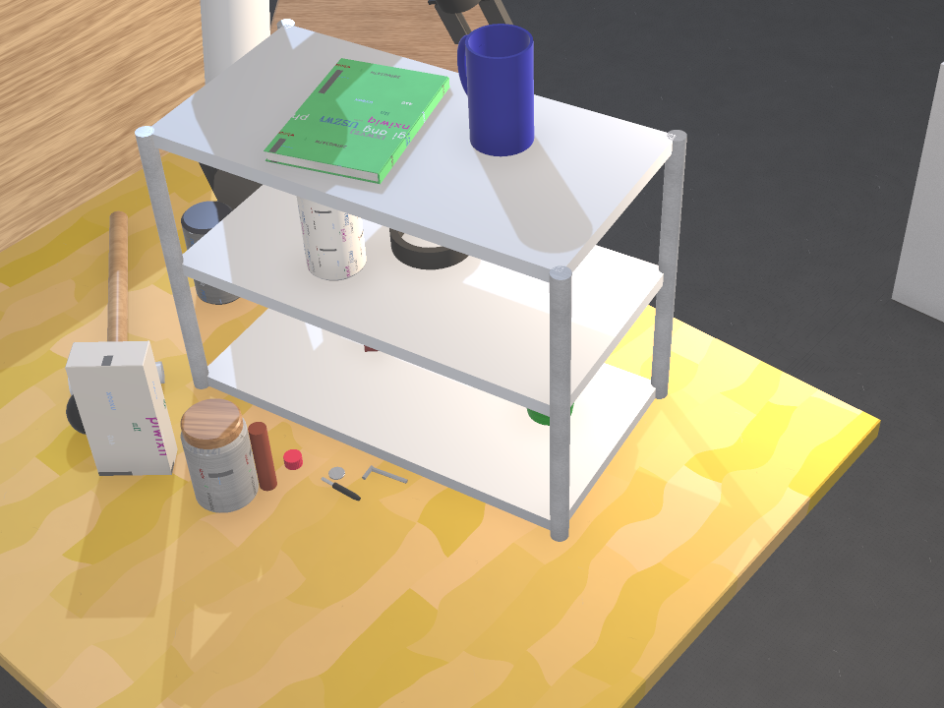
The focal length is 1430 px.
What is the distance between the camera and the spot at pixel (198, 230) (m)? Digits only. 1.8
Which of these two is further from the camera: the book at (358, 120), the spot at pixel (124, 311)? spot at pixel (124, 311)
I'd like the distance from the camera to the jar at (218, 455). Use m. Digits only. 1.5
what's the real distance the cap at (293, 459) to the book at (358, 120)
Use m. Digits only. 0.4
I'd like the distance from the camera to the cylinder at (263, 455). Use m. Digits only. 1.6
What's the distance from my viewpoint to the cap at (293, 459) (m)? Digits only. 1.6
